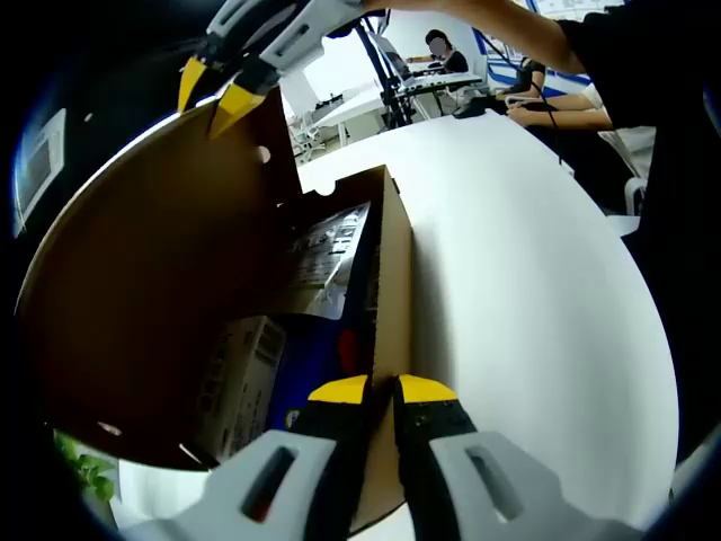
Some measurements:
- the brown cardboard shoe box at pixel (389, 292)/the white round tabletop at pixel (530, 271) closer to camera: the brown cardboard shoe box
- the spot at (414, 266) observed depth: 25 cm
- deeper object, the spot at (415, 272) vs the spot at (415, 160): the spot at (415, 160)
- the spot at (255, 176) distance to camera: 22 cm
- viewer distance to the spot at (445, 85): 53 cm
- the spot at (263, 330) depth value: 15 cm
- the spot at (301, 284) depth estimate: 17 cm
